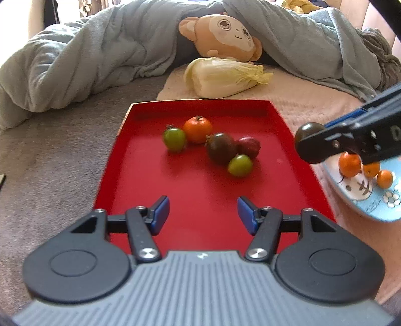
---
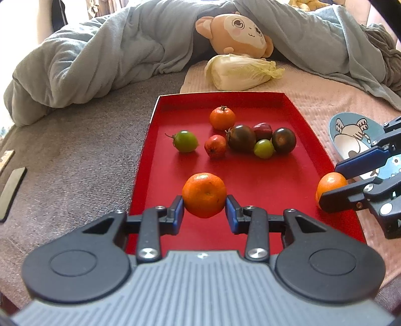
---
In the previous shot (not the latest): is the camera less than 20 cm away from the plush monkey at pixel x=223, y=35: nope
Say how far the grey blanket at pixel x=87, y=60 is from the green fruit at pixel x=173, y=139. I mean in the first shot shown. approximately 32.2 cm
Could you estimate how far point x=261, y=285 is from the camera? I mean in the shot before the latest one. approximately 4.2 cm
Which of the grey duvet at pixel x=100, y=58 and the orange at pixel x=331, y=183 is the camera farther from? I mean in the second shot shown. the grey duvet
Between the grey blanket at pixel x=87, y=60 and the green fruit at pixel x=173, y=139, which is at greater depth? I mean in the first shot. the grey blanket
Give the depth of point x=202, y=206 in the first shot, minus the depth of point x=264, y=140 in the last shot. -4.4 cm
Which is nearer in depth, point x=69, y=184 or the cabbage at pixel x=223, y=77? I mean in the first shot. point x=69, y=184
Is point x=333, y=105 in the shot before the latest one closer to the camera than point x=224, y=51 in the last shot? yep
